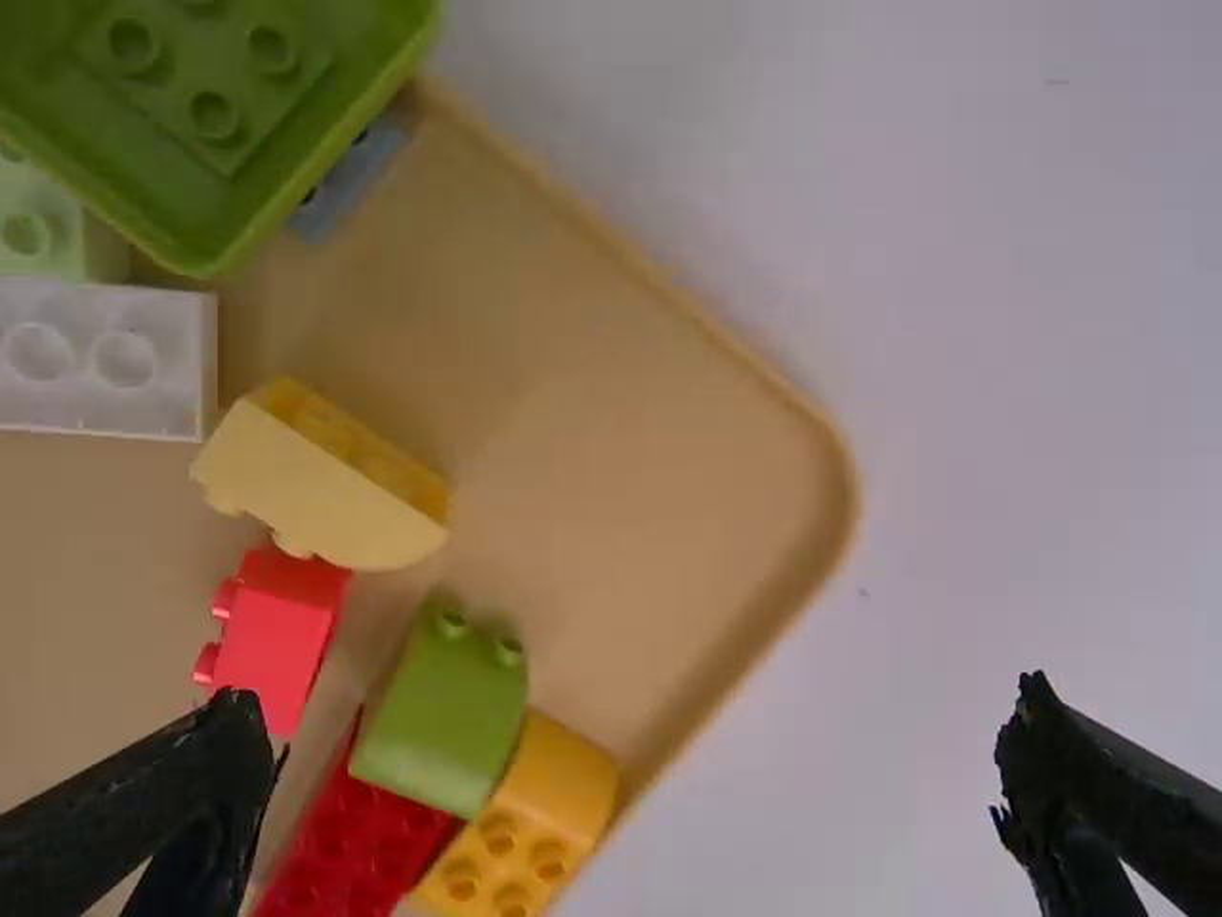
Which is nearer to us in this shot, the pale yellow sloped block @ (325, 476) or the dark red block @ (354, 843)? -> the pale yellow sloped block
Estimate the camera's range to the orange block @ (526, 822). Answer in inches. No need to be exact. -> 8 in
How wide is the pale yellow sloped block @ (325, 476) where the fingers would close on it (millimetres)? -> 33 mm
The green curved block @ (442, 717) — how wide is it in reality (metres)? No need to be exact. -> 0.03 m
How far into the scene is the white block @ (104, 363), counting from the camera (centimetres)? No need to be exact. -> 16 cm
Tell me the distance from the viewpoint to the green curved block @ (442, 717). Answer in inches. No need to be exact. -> 7 in
